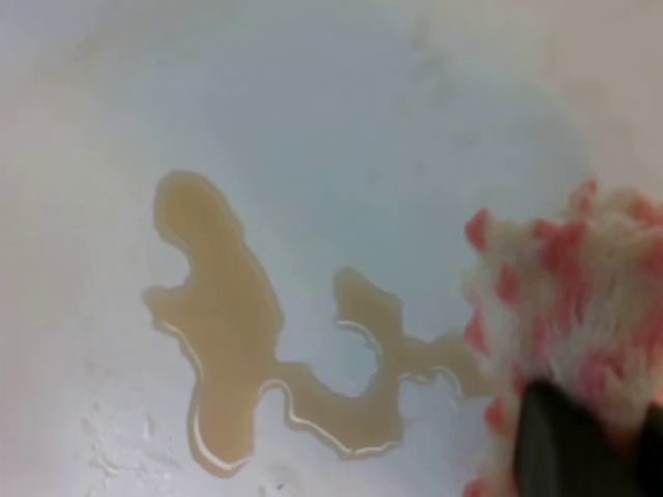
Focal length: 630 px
Input: Compared with the coffee stains @ (239,322), is the spot at (579,36) closer to the camera?
1. No
2. Yes
Output: 2.
Input: Compared with the spot at (99,420), is the spot at (354,149) closer to the camera?
1. No
2. Yes
Output: 2.
Input: Compared with the spot at (403,231), is the spot at (29,268) closer to the camera?
1. No
2. Yes
Output: 1.
Input: Estimate the distance from the camera to the spot at (337,121).
1. 9.7 cm
2. 18.8 cm
Output: 2.
